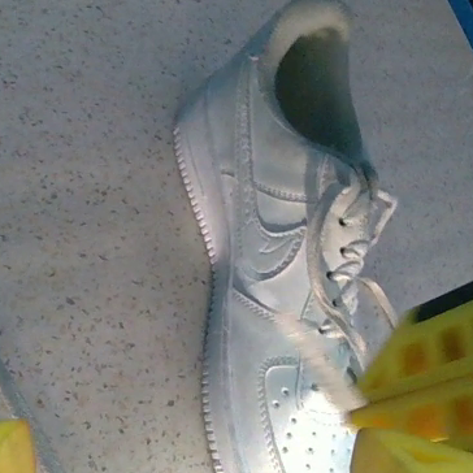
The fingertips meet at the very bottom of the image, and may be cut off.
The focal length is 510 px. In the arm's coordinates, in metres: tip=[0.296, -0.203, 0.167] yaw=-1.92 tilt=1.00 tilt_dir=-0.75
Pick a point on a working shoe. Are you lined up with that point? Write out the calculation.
Working shoe: pixel (291, 346)
Spot straight below the gripper: (10, 471)
Gap right in the image ≈ 0.106 m
Gap up in the image ≈ 0.054 m
Image right, in the arm's axes = (cos(yaw), sin(yaw)) = (cos(-1.92), sin(-1.92)) = (-0.342, -0.940)
Image up, in the arm's axes = (-sin(yaw), cos(yaw)) = (0.940, -0.342)
Move = gap right × image right + gap up × image up = 0.106 × (-0.342, -0.940) + 0.054 × (0.940, -0.342) = (0.015, -0.118) m
Target = tip + move = (0.296, -0.203) + (0.015, -0.118) = (0.311, -0.321) m
Distance to move = √(0.015² + (-0.118)²) = 0.119 m
Lined up (within 0.02 m)? 0.119 ≥ 0.02, so no
